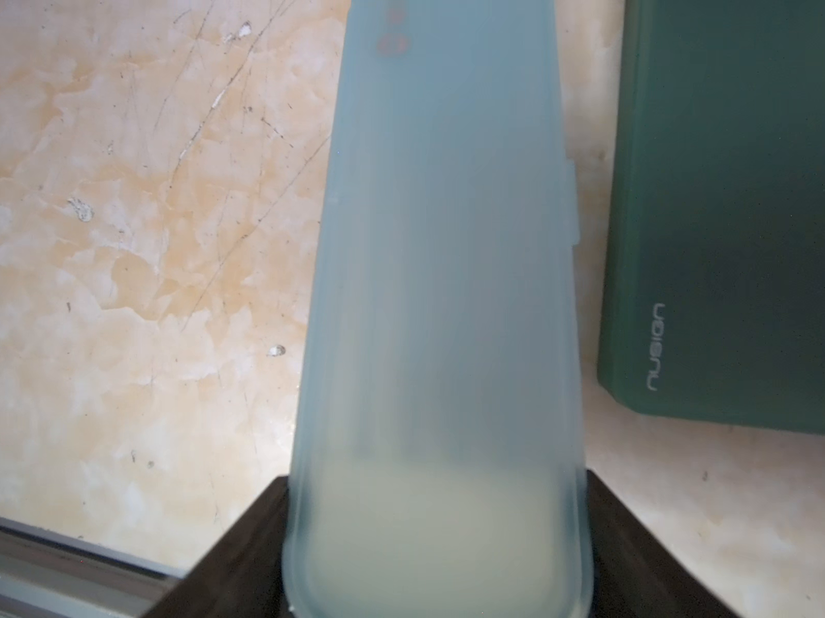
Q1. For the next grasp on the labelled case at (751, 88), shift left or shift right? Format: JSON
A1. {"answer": "right"}

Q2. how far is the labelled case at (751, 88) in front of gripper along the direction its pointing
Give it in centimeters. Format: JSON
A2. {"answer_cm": 6.7}

